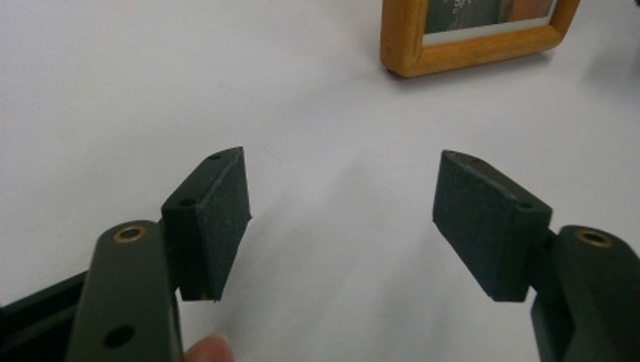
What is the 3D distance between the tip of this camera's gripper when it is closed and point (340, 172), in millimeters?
36

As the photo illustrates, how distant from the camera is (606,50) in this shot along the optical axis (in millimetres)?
224

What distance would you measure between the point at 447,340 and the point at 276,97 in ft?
0.41

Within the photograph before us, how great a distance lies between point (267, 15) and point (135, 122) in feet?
0.33

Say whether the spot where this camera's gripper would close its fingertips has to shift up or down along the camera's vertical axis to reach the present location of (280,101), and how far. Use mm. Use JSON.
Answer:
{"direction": "up", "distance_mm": 34}

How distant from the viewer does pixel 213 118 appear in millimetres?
149

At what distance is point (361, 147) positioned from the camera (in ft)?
0.50

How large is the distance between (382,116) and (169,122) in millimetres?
100

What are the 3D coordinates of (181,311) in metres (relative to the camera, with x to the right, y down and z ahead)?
(-0.045, 0.042, 0.106)

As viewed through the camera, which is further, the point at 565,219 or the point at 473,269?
the point at 565,219

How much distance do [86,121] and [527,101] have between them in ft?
0.74

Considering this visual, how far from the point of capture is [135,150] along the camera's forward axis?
13.4cm

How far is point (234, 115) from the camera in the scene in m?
0.15

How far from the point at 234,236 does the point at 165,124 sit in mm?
79

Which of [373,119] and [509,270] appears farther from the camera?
[373,119]

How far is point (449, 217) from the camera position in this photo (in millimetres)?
100

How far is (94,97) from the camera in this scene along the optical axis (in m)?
0.14

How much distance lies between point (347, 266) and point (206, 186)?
66 mm

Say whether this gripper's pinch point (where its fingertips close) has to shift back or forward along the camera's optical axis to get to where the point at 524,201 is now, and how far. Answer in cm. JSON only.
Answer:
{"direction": "back", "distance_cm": 3.4}

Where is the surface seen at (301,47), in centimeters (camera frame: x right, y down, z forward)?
(-1.1, -7.5, 18.2)

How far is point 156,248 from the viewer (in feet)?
0.21

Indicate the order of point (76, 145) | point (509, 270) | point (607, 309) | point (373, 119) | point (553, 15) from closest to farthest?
point (607, 309)
point (509, 270)
point (76, 145)
point (373, 119)
point (553, 15)

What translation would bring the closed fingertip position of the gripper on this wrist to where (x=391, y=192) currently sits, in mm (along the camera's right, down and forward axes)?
(26, 9, 35)

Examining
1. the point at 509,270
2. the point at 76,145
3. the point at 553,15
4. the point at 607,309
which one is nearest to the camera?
the point at 607,309

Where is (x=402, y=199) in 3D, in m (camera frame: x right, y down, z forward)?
(0.035, 0.008, 0.141)

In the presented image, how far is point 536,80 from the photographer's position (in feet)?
0.65
